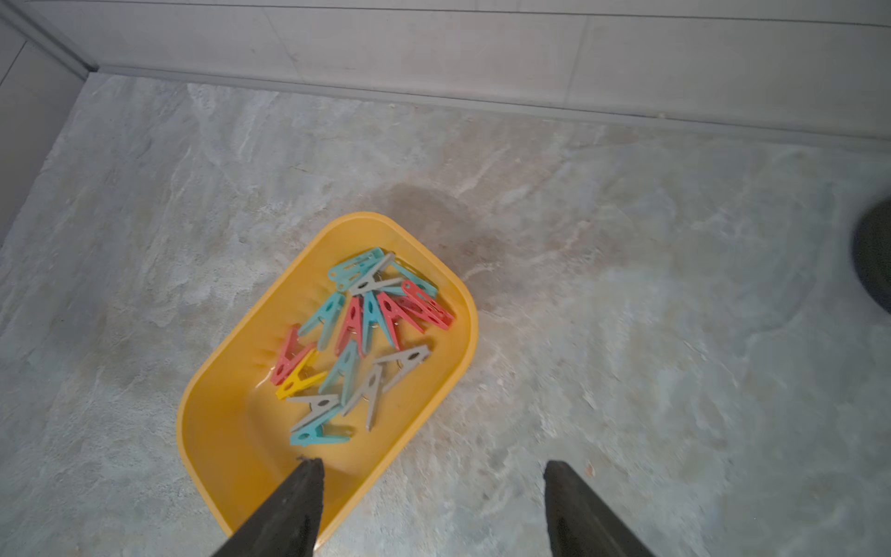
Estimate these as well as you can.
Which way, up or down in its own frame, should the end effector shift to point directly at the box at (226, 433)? down
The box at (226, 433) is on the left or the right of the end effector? left
